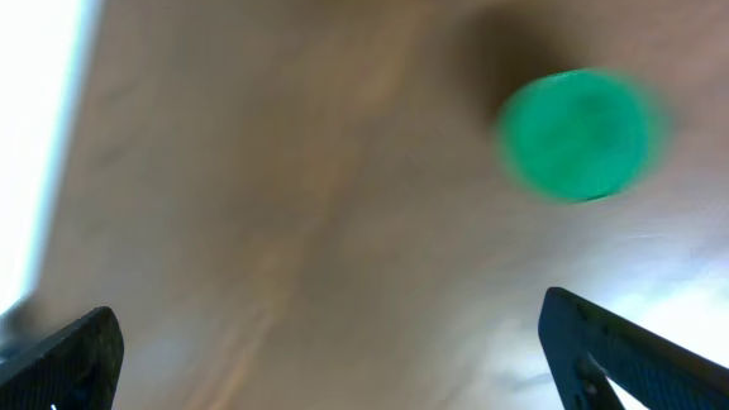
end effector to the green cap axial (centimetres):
11.8
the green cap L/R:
right
